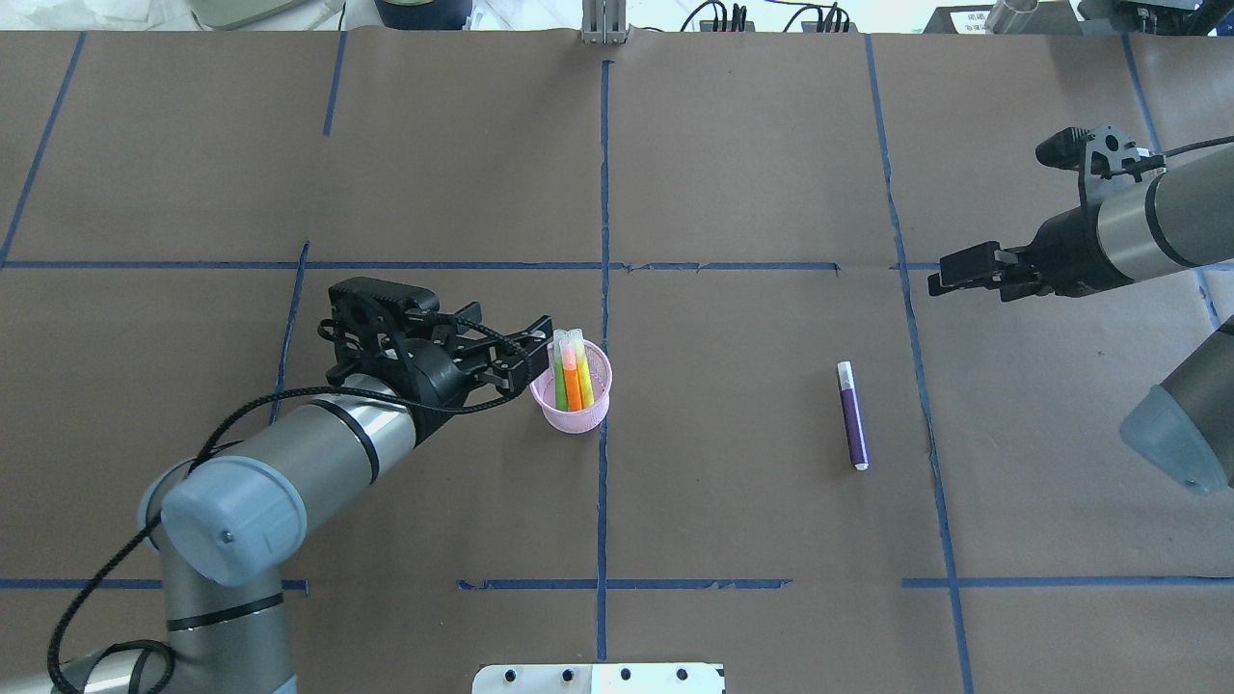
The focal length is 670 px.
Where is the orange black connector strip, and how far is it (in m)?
(715, 25), 1.132 m
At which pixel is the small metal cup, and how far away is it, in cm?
(1006, 16), 107.3 cm
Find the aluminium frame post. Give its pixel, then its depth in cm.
(602, 21), 99.2 cm
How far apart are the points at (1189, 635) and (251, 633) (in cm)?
93.7
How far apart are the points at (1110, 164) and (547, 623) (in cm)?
68.9
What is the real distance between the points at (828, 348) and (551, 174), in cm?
44.4
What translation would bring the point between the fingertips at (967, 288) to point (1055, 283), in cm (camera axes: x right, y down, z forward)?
1.0, 0.7, -12.6
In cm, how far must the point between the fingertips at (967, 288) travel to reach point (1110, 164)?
17.7
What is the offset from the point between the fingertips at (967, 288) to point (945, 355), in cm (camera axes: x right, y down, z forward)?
5.1, 7.1, 15.4
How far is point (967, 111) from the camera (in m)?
0.99
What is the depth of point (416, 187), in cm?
93.8
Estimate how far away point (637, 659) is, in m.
0.73
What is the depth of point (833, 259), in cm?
90.2
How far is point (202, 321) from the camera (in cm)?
86.3
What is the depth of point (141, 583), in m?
0.75
